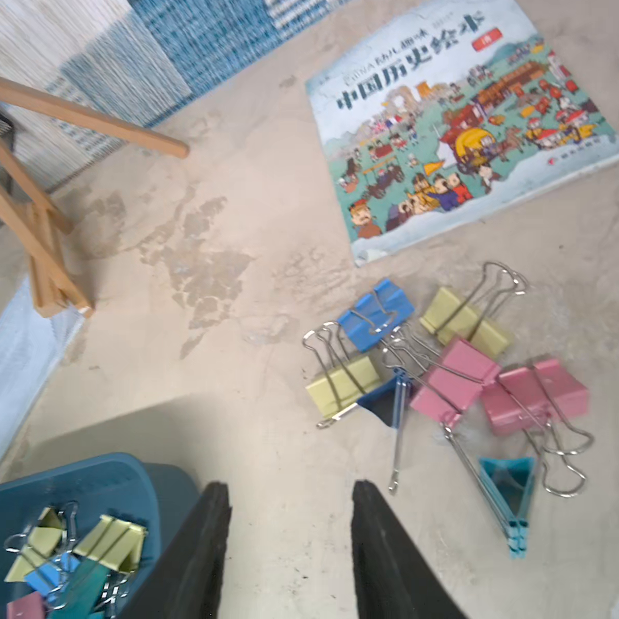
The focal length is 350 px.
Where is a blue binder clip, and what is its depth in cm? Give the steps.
Position in the image: (383, 308)
Edge pixels: (349, 339), (403, 291)
Apparent span = √((403 - 349)² + (339 - 291)²) = 72 px
Real span ≈ 5.1 cm
Distance from the camera = focal length × real span / apparent span = 350 × 5.1 / 72 = 24.8 cm
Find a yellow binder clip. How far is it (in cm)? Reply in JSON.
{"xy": [451, 319], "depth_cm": 24.0}
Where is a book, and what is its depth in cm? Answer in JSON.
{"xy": [458, 119], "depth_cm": 29.6}
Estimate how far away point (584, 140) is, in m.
0.243
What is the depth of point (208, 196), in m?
0.410
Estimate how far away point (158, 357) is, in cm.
36.2
